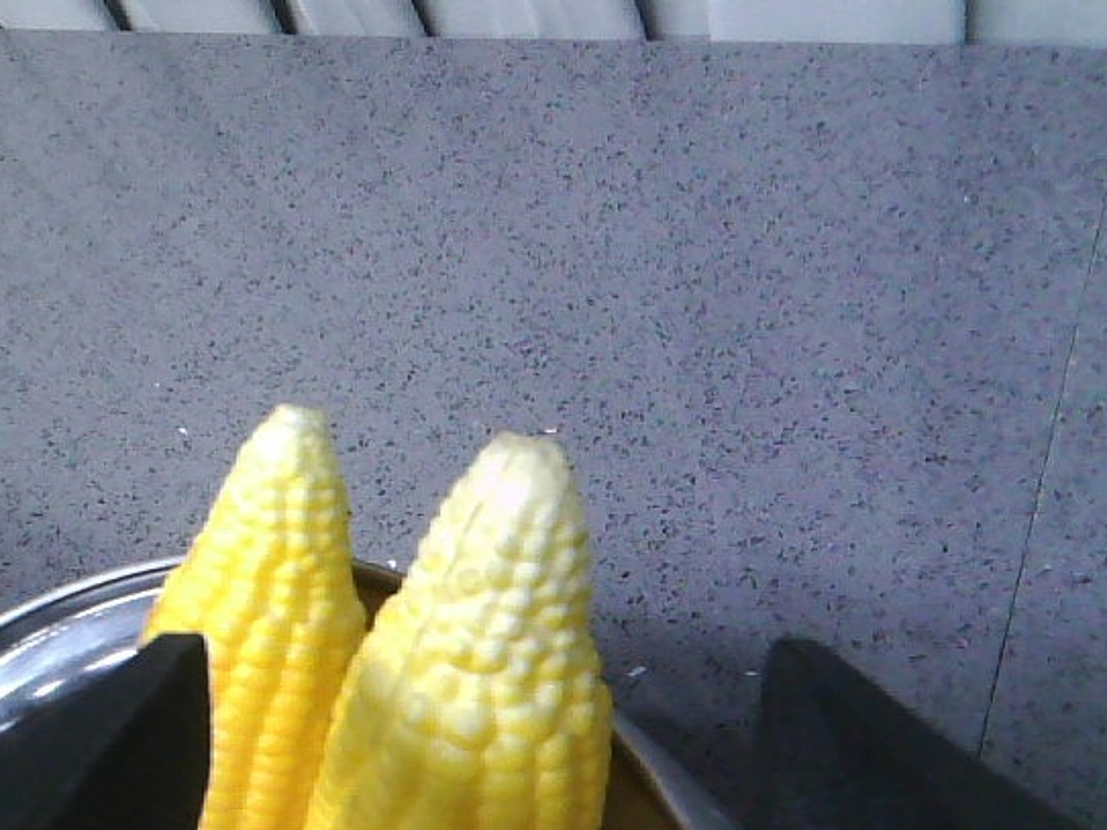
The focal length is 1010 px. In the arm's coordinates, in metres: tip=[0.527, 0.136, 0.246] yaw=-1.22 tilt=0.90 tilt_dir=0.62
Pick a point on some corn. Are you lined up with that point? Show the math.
Corn: at (453, 824)
Where the gripper would land if it went straight down: (535, 747)
Error right in the picture ≈ -0.013 m
Error up in the picture ≈ -0.009 m
Picture right, in the arm's axes = (cos(yaw), sin(yaw)) = (cos(-1.22), sin(-1.22)) = (0.344, -0.939)
Picture up, in the arm's axes = (-sin(yaw), cos(yaw)) = (0.939, 0.344)
Move = error right × picture right + error up × picture up = -0.013 × (0.344, -0.939) + (-0.009) × (0.939, 0.344) = (-0.013, 0.009) m
New position = tip + move = (0.527, 0.136) + (-0.013, 0.009) = (0.514, 0.145) m
Distance to move = √((-0.013)² + 0.009²) = 0.016 m
Lined up (within 0.02 m)? 0.016 < 0.02, so yes
